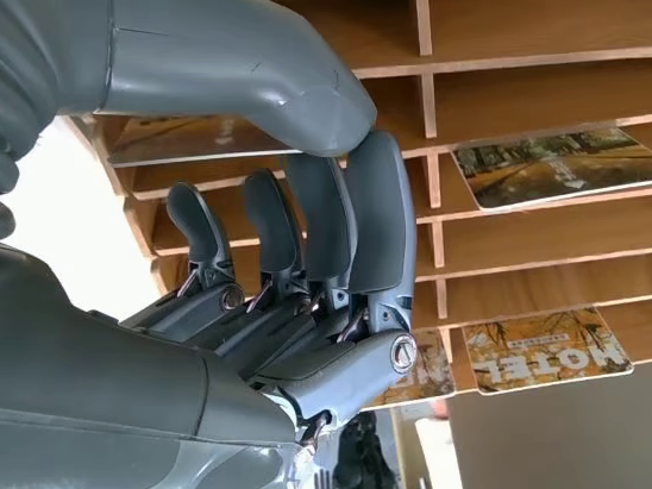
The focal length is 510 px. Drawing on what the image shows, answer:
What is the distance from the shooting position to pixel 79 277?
1.281 feet

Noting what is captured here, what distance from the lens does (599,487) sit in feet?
0.85

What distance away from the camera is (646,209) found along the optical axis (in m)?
0.20

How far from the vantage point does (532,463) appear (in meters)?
0.28
